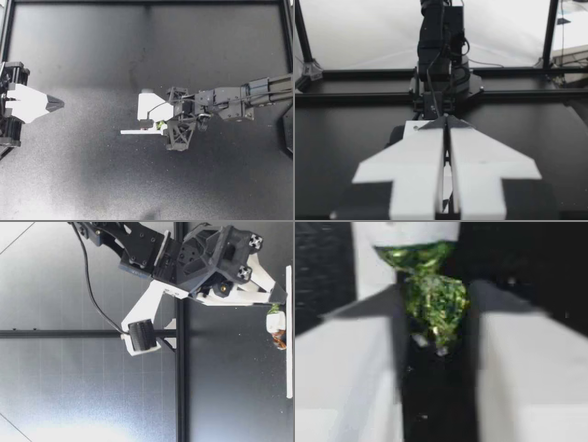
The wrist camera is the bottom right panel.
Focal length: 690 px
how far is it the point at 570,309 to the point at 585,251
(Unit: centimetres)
1.3 cm
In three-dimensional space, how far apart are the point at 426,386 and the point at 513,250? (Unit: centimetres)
3.7 cm
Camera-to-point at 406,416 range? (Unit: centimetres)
15.9 cm
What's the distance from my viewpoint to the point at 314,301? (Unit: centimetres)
15.0 cm
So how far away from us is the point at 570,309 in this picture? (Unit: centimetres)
15.1 cm
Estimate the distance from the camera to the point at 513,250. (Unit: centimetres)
14.7 cm
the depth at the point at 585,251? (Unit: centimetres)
14.8 cm
